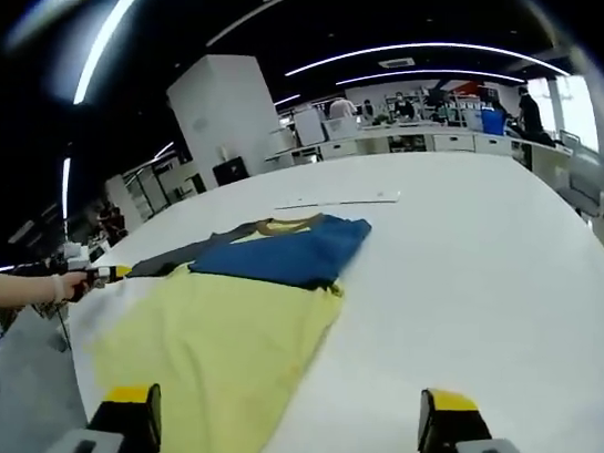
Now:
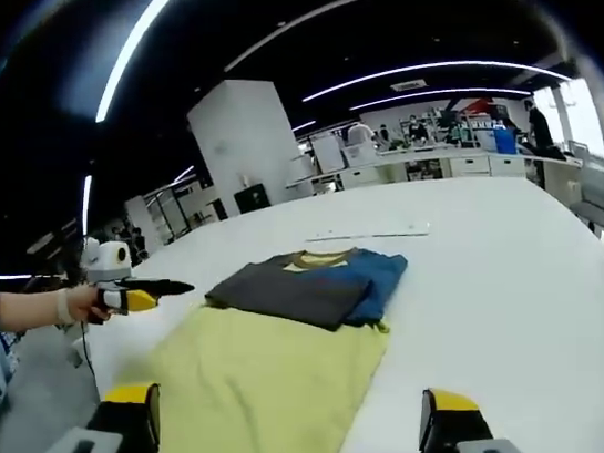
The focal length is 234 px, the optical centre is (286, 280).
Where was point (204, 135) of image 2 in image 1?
[184, 111]
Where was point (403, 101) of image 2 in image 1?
[391, 78]
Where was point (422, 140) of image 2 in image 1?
[407, 116]
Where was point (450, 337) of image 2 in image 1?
[408, 301]
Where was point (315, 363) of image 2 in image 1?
[266, 325]
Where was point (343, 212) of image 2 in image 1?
[314, 181]
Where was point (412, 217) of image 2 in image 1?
[383, 186]
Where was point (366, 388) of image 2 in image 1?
[314, 350]
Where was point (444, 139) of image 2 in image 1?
[431, 117]
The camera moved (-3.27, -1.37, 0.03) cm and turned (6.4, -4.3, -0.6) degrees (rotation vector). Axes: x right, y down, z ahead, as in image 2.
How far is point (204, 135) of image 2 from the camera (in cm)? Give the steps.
Match in image 1: (184, 111)
Lens distortion: too large to triangulate
Depth ~ 280.5 cm
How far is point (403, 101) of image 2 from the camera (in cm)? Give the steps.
Match in image 1: (391, 78)
Lens distortion: too large to triangulate
Depth ~ 392.9 cm
